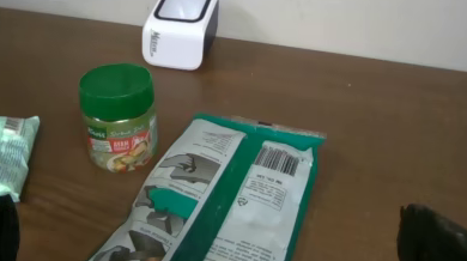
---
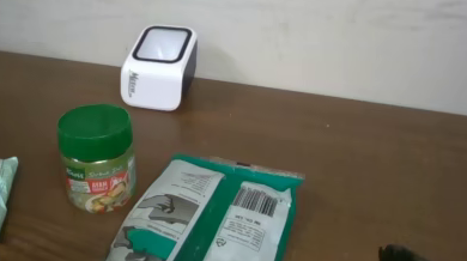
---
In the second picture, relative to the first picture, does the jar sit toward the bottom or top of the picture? bottom
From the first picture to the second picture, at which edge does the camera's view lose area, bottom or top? bottom
